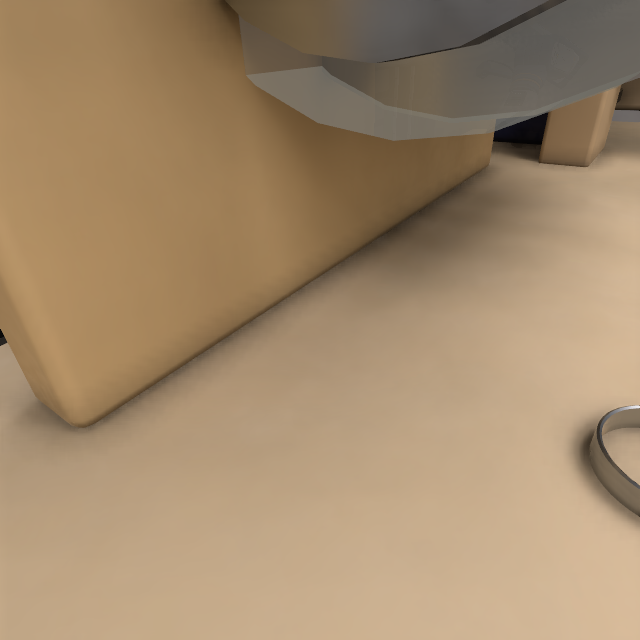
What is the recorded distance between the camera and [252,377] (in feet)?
1.29

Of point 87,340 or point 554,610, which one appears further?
point 87,340

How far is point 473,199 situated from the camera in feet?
2.57

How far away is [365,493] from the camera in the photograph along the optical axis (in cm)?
28.6

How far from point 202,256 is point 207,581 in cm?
24.9

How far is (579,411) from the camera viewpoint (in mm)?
338

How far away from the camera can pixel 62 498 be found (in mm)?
294

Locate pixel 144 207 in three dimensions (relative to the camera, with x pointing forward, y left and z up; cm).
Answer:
(33.0, 13.0, 8.4)

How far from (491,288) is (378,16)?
1.076ft

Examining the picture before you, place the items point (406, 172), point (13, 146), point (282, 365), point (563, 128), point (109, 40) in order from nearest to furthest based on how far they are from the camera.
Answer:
point (13, 146) → point (109, 40) → point (282, 365) → point (406, 172) → point (563, 128)

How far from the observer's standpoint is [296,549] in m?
0.26

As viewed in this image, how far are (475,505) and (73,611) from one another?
23.3 centimetres

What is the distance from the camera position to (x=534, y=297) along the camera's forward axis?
486 millimetres

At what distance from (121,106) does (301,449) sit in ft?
0.87

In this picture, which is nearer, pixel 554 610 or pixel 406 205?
pixel 554 610

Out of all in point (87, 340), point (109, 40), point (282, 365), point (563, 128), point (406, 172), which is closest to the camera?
point (109, 40)

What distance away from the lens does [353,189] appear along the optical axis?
55.3 cm

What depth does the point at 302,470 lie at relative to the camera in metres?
0.30

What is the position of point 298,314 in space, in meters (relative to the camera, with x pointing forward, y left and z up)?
(0.479, 0.023, 0.006)

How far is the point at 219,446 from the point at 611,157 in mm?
1076

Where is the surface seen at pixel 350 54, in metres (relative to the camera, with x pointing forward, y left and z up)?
(0.279, -0.019, 0.167)

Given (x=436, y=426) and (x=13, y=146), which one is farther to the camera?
(x=436, y=426)

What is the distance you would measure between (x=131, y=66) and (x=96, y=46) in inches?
0.95
